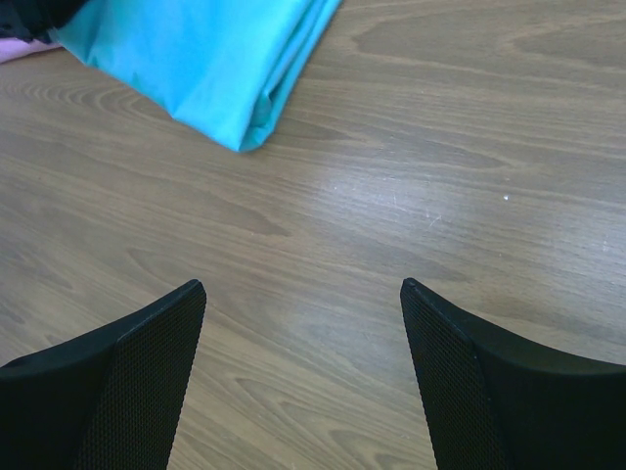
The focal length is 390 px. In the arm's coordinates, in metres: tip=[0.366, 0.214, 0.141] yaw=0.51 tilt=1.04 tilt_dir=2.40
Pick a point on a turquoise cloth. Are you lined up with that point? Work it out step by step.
Turquoise cloth: at (220, 63)
Spot straight below the gripper: (394, 280)
Gap right in the picture ≈ -0.121 m
Gap up in the picture ≈ 0.169 m
Picture right, in the arm's axes = (cos(yaw), sin(yaw)) = (cos(0.51), sin(0.51)) = (0.873, 0.488)
Picture up, in the arm's axes = (-sin(yaw), cos(yaw)) = (-0.488, 0.873)
Move = gap right · picture right + gap up · picture up = -0.121 · (0.873, 0.488) + 0.169 · (-0.488, 0.873) = (-0.188, 0.088) m
Target = tip + move = (0.366, 0.214) + (-0.188, 0.088) = (0.178, 0.302) m
Distance to move = √((-0.188)² + 0.088²) = 0.208 m
Lined up (within 0.02 m)? 0.208 ≥ 0.02, so no
